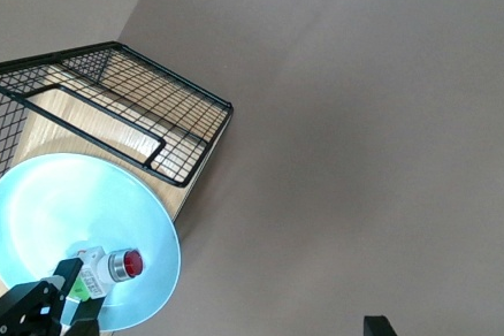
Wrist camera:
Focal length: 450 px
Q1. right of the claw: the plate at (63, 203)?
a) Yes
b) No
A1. b

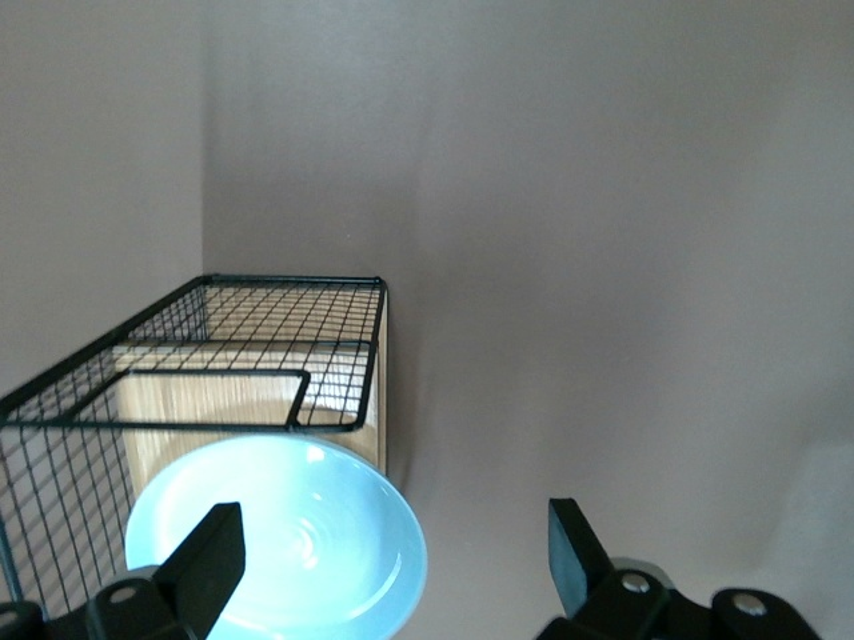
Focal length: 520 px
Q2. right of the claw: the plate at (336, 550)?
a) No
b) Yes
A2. a

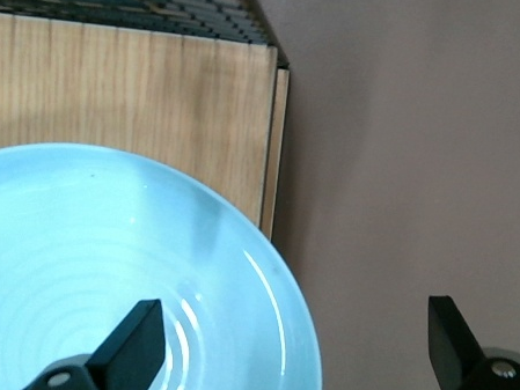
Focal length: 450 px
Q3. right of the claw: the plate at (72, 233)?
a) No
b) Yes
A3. a

